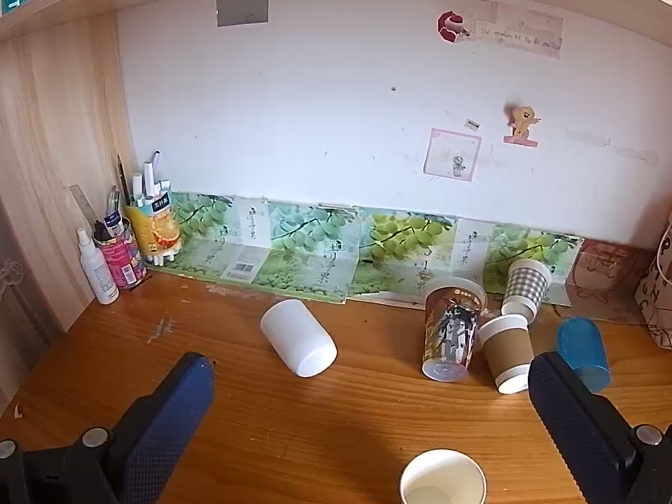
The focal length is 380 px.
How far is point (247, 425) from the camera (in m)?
0.374
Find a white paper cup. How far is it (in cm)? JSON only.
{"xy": [443, 486], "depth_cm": 31.1}
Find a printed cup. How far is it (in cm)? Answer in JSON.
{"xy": [453, 301], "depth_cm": 45.1}
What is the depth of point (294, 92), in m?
0.486
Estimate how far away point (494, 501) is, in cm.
30.8
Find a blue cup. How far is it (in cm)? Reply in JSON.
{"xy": [579, 339], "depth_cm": 42.5}
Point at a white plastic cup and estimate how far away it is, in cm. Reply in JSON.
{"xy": [289, 325], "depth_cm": 43.5}
